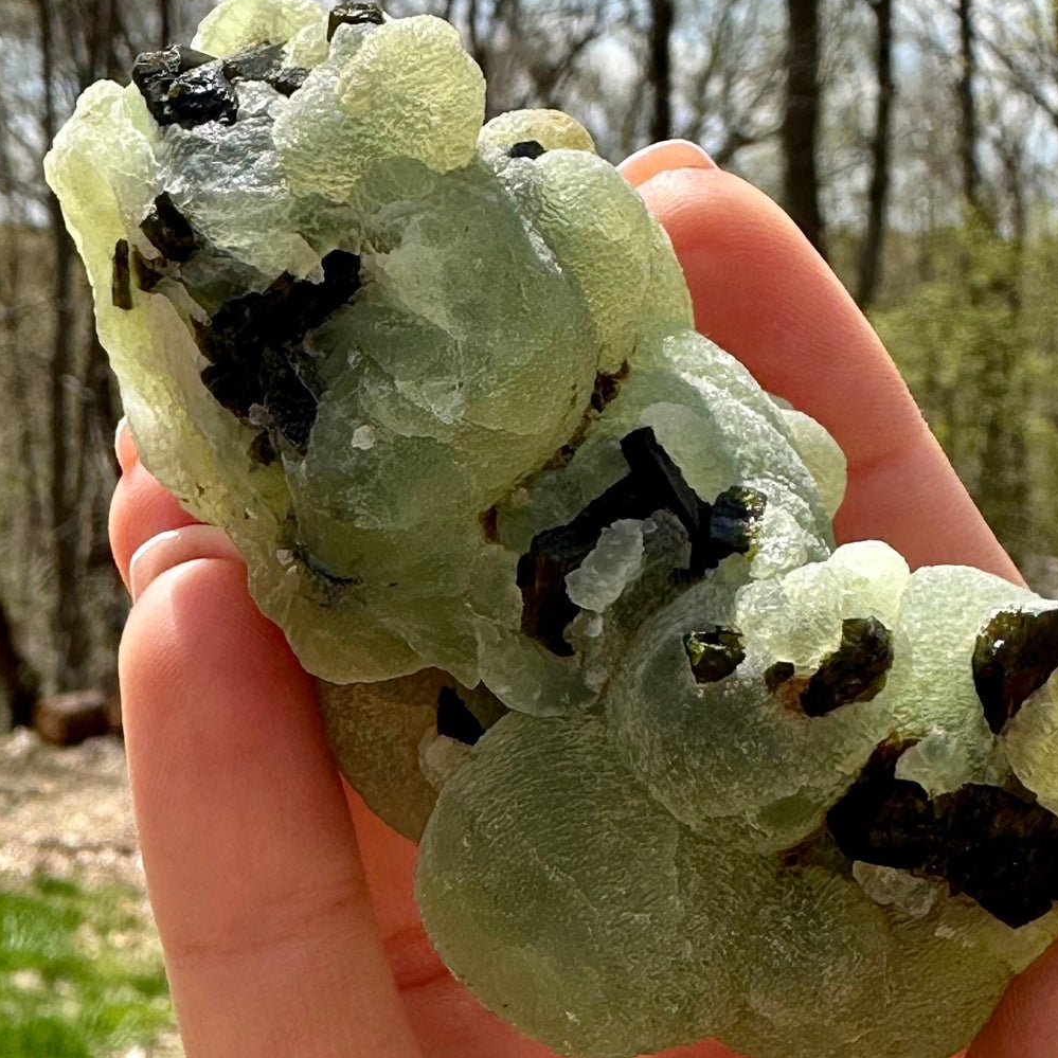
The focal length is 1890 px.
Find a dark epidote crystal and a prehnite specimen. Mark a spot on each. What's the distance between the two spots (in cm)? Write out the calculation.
Dark epidote crystal: pixel (979, 843), depth ≈ 11.2 cm
Prehnite specimen: pixel (578, 563), depth ≈ 11.7 cm
Gap in the image plane ≈ 2.9 cm
Depth gap = 11.7 - 11.2 = 0.5 cm
Straight-line distance = √(gap in the image plane² + depth gap²) = √(2.9² + 0.5²) = 2.9 cm
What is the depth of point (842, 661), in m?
0.11
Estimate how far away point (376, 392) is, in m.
0.12
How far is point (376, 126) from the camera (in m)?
0.12
